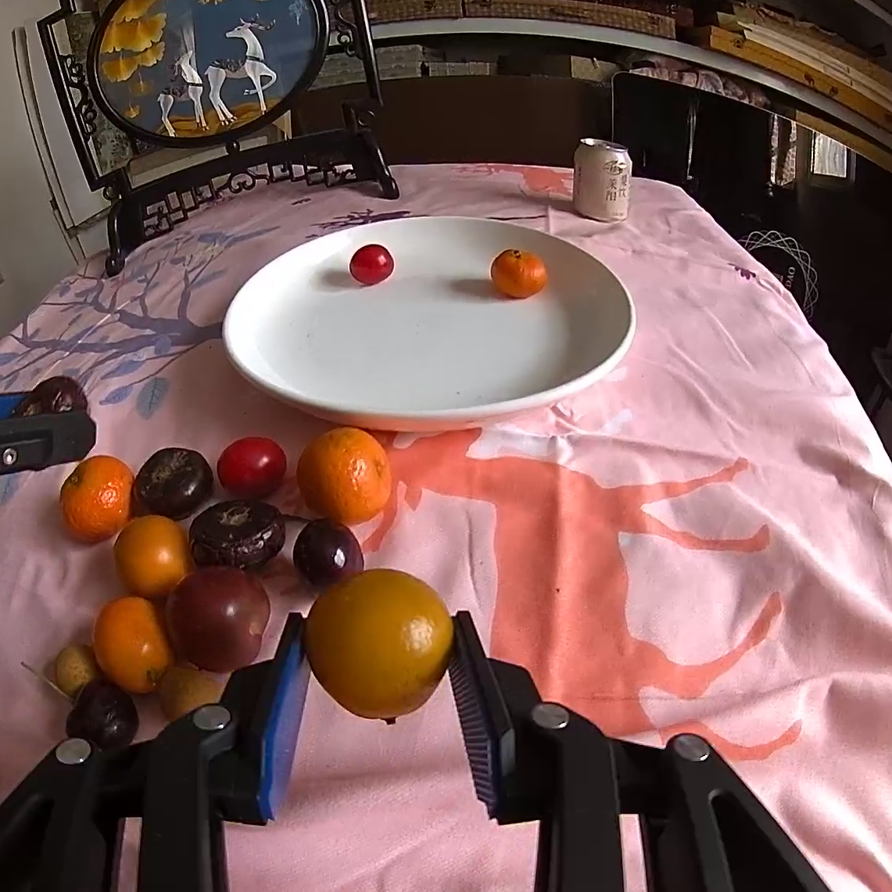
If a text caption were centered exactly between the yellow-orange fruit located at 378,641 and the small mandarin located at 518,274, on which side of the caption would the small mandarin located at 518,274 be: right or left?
Right.
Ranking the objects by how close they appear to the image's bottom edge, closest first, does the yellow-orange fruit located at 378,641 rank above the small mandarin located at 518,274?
Yes.
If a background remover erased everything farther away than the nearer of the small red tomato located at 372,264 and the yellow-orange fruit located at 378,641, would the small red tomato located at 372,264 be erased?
Yes.
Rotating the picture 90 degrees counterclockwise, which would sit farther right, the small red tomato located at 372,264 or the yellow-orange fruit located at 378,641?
The yellow-orange fruit.
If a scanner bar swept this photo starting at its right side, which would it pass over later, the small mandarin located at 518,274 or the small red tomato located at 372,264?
The small red tomato.
